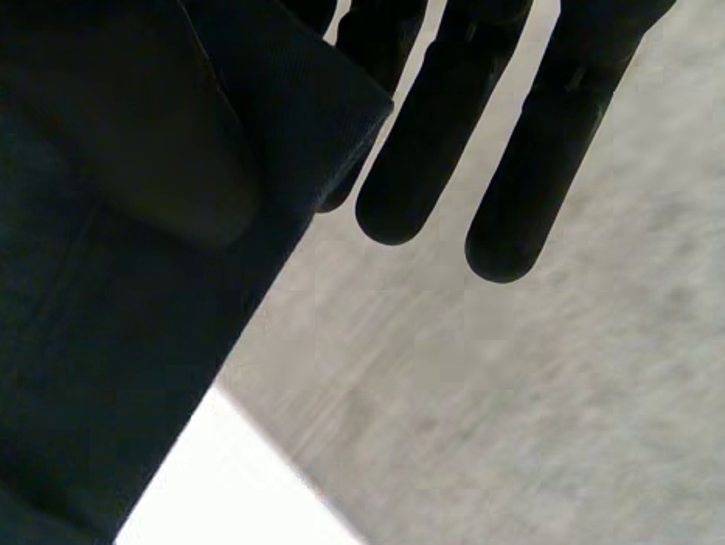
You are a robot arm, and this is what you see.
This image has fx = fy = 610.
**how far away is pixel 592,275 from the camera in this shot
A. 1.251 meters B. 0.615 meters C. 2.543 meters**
B.

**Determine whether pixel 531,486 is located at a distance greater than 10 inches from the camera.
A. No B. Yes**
B.

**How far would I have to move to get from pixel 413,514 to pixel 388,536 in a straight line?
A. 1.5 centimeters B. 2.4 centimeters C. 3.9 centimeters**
C.

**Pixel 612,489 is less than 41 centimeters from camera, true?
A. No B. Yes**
A.

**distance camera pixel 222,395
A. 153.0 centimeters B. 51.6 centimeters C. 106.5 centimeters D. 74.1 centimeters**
D.

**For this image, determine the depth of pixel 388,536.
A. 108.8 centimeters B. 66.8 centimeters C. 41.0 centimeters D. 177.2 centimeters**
B.

